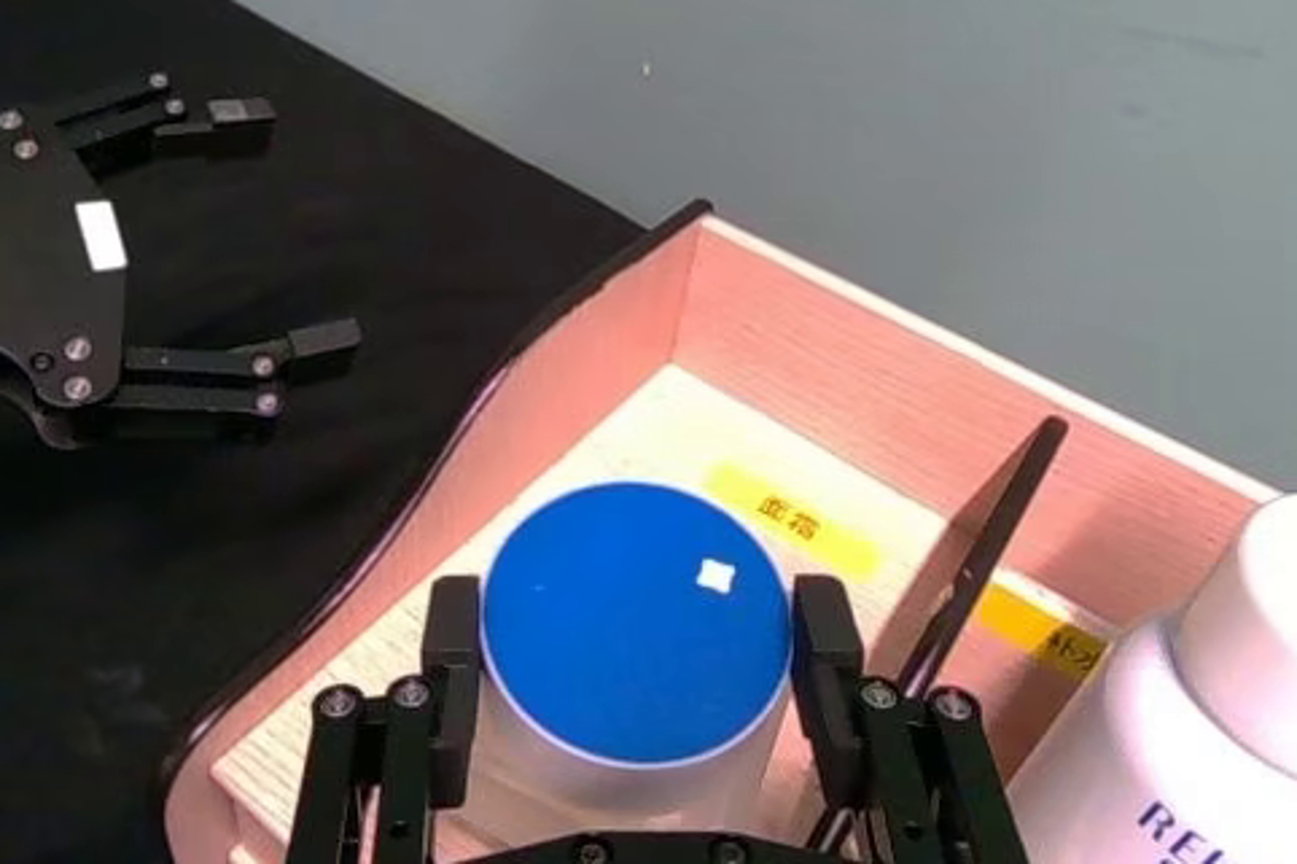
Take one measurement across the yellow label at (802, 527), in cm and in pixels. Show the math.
Actual size ≈ 4.9 cm
Endpoints: (712, 477), (876, 568)
Size in pixels = √((876 − 712)² + (568 − 477)²) = 188 px
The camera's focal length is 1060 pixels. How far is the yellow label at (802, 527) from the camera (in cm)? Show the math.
Depth = focal length × actual size ÷ size in pixels = 1060 × 4.9 ÷ 188 = 27.6 cm
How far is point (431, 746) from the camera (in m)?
0.139
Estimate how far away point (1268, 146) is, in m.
0.354
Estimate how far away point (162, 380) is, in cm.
25.2
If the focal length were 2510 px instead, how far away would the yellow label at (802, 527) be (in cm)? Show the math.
Depth = focal length × actual size ÷ size in pixels = 2510 × 4.9 ÷ 188 = 65.4 cm
